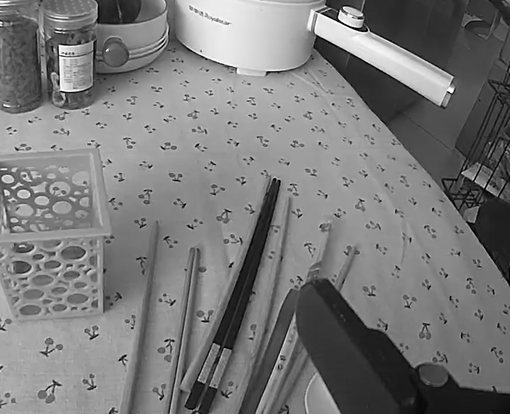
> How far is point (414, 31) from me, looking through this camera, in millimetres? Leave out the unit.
930
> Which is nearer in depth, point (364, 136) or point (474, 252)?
point (474, 252)
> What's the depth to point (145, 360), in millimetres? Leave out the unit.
286
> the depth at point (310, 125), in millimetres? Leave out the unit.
536
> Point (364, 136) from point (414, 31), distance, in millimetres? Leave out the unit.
548
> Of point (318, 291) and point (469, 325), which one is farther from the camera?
point (469, 325)
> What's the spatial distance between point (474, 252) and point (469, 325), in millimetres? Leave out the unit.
100
